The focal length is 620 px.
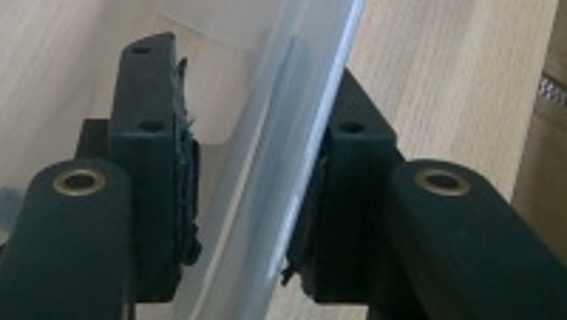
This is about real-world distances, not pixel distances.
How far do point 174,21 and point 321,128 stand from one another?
0.096 m

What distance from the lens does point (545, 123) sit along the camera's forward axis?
245 millimetres

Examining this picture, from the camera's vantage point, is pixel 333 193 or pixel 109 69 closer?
pixel 333 193

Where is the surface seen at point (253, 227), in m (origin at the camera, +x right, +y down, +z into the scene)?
(-0.004, 0.009, 0.086)

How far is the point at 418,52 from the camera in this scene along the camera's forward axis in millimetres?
192

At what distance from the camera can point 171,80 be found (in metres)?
0.096

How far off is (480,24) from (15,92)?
0.142m

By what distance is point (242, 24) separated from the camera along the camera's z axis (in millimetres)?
175

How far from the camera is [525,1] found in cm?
20.7

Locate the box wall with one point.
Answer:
(287, 41)

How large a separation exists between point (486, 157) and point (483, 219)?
12.6cm

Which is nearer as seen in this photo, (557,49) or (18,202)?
(18,202)

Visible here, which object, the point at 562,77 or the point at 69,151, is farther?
the point at 562,77

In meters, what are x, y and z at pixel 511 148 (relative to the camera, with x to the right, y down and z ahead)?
(0.067, -0.004, 0.199)

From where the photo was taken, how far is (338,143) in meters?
0.085

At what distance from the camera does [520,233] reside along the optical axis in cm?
7.3

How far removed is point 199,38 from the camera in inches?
6.70
